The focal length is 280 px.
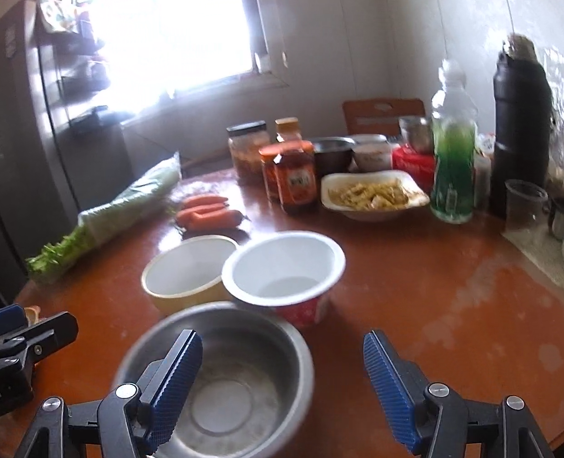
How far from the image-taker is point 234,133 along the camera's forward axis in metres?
0.619

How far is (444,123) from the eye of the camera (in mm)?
316

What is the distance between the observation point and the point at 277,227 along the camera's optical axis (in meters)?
0.433

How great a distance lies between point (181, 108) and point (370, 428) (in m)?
1.541

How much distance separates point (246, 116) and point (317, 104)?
37.8cm

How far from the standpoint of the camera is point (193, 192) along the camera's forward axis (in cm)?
69.5

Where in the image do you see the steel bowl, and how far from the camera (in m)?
(218, 385), 0.197 m

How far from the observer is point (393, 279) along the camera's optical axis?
28.3cm

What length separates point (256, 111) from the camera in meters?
1.384

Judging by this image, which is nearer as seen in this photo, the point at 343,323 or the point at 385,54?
the point at 343,323

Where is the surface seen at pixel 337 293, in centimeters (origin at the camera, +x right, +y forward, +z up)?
(5.7, 28.0, -6.6)

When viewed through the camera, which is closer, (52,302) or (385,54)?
(52,302)

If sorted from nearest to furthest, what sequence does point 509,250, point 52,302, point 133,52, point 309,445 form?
point 309,445 → point 509,250 → point 52,302 → point 133,52

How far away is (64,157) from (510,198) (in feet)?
4.252

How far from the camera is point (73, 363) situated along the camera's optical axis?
228 millimetres

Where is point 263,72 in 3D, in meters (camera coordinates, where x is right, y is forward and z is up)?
(-0.101, 1.322, 0.829)

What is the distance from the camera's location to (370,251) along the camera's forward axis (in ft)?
1.100

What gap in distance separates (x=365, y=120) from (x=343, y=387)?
126.8cm
